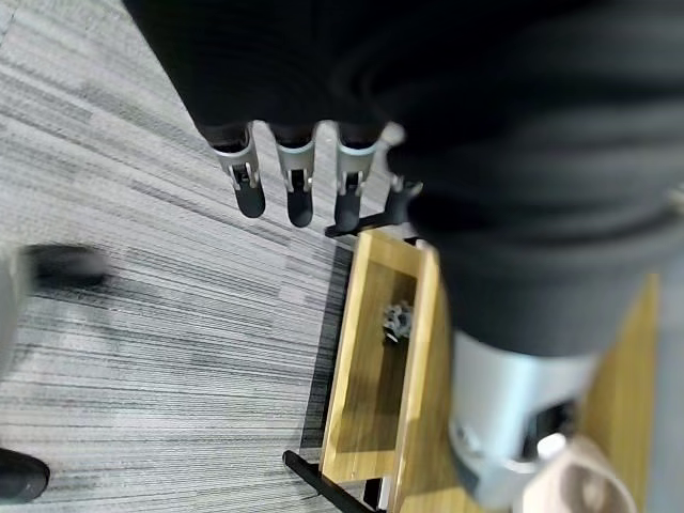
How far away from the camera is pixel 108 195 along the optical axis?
0.543 m

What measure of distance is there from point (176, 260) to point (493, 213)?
64.6cm

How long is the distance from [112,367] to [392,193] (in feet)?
1.955

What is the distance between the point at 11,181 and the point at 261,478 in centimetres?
67.4

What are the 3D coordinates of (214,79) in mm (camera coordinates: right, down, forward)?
(-28, -41, 70)

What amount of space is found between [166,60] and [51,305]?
597mm

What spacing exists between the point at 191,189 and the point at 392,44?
65.7 cm

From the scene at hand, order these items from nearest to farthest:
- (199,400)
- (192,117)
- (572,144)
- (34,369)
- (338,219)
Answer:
(572,144) < (192,117) < (338,219) < (34,369) < (199,400)

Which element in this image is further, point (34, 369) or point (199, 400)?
point (199, 400)

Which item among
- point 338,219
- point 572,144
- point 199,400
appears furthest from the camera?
point 199,400

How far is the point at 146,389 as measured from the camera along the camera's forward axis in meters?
0.576

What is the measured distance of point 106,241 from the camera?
54.1cm

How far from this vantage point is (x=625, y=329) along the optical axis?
1.705ft

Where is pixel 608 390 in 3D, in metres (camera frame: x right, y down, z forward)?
(0.391, 0.172, 0.508)

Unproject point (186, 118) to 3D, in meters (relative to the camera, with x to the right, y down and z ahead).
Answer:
(-0.301, -0.293, 0.618)

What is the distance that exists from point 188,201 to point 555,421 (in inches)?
26.30

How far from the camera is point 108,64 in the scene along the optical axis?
542 millimetres

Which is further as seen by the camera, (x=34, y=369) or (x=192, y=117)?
(x=34, y=369)

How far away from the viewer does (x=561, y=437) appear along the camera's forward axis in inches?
3.00

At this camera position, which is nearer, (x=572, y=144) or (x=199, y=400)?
(x=572, y=144)

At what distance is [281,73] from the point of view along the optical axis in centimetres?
6.7

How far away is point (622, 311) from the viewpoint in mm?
61

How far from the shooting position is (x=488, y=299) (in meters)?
0.062
